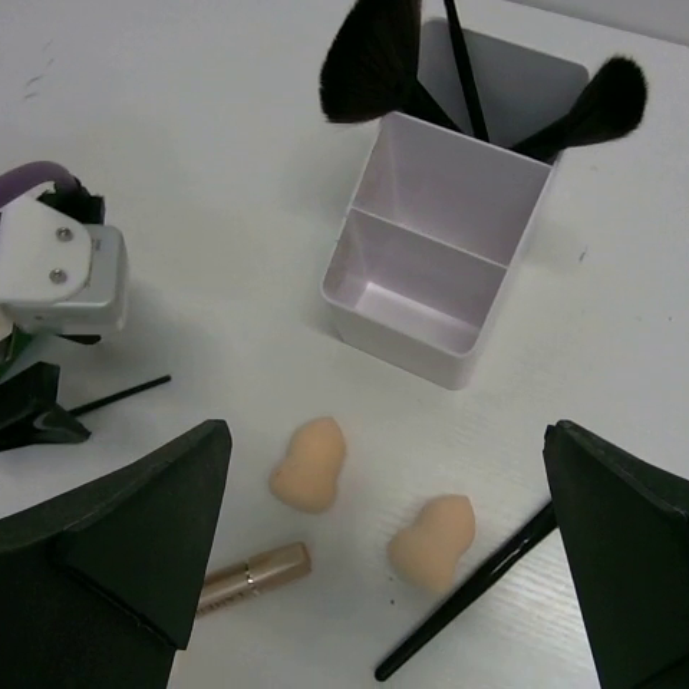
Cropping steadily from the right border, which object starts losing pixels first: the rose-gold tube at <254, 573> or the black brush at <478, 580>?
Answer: the black brush
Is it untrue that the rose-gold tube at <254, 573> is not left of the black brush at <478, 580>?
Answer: yes
